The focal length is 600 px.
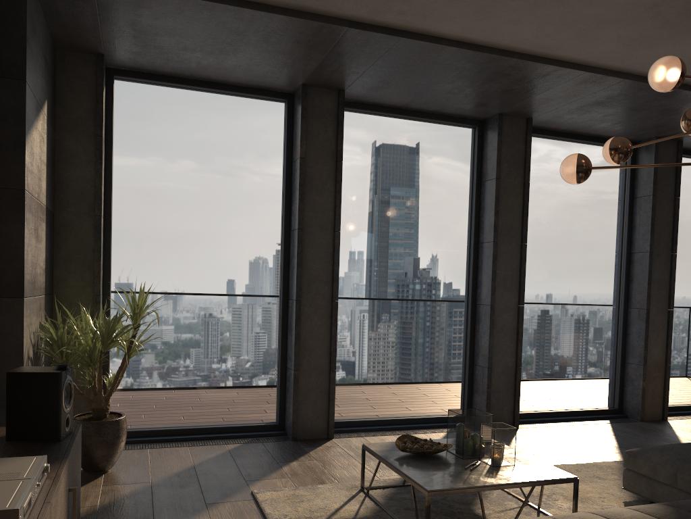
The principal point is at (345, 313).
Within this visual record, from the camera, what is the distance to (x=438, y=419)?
230 inches

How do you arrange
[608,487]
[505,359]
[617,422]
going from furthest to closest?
[617,422] → [505,359] → [608,487]

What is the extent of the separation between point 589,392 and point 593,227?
1.78 meters

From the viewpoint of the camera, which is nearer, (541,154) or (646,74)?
(646,74)

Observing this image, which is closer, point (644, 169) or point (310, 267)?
point (310, 267)

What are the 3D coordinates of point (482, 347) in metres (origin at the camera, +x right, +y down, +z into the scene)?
(1.33, 0.33, 5.80)

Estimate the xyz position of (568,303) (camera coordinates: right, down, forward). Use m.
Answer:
(2.37, -0.11, 6.34)

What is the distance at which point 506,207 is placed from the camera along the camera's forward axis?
5715 millimetres

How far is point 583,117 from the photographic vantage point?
18.6 ft

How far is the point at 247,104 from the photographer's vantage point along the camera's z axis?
5.13 metres

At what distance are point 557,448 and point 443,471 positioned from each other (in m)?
2.25

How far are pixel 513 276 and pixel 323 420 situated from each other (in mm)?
2312

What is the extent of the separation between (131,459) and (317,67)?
10.8 feet

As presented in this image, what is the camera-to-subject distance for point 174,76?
490cm

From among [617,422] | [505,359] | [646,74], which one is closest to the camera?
[646,74]

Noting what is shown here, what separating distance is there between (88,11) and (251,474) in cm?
320

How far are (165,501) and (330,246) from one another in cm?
251

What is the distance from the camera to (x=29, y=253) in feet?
11.4

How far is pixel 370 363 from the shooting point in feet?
18.4

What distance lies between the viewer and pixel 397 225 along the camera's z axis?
564 cm

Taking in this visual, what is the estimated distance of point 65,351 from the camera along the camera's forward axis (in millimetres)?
3940

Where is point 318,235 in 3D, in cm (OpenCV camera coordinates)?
(-23, -67, 511)

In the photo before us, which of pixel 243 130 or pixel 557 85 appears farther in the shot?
pixel 243 130
